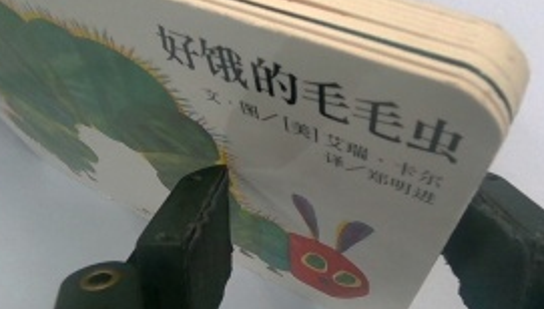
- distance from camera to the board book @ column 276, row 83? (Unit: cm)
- 6.6 centimeters
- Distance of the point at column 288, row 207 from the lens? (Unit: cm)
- 9.6 centimeters
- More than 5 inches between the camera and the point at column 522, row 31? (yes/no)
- yes
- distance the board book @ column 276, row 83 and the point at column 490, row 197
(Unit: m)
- 0.047 meters
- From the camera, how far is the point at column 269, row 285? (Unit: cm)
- 16.9 centimeters
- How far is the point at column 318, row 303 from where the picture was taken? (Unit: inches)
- 6.4 inches
